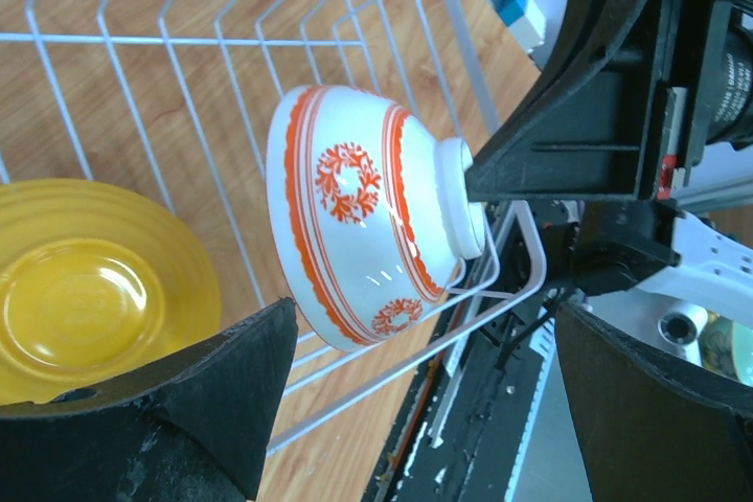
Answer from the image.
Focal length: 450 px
the yellow bowl vs the red-rimmed whitish cup farther: yellow bowl
the red-rimmed whitish cup breadth (millimetres): 67
